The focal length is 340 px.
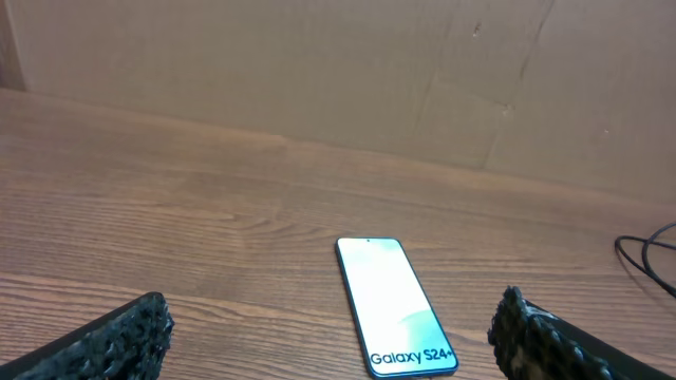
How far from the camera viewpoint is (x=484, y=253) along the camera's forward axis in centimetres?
41.2

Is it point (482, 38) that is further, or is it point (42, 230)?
point (482, 38)

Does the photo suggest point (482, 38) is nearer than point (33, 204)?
No

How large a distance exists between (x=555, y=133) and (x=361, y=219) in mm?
417

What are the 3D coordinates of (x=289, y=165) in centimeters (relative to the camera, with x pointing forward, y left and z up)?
(51.3, 7.3, 3.8)

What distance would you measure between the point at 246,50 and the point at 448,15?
31.2cm

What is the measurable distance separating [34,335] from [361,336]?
0.774ft

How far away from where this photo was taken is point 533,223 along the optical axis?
0.498m

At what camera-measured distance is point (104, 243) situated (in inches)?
12.53

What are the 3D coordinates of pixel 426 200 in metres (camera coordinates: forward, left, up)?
(0.497, -0.126, -0.013)

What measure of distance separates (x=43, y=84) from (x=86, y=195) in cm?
31.4

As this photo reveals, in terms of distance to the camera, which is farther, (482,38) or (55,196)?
(482,38)

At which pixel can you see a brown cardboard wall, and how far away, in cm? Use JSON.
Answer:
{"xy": [318, 74], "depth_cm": 54.9}

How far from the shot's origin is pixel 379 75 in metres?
0.552

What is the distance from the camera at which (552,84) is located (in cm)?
56.3

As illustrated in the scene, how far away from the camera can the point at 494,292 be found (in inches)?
14.06

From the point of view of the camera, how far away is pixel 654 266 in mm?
456

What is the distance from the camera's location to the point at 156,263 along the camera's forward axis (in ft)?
1.017
